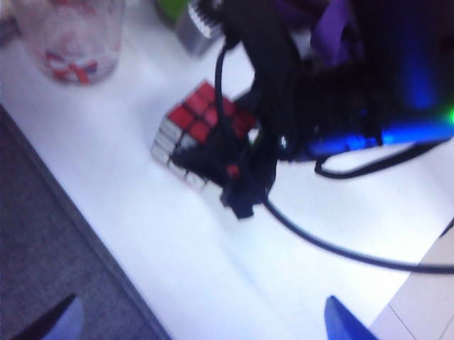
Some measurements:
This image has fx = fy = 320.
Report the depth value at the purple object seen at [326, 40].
Roughly 34.2 cm.
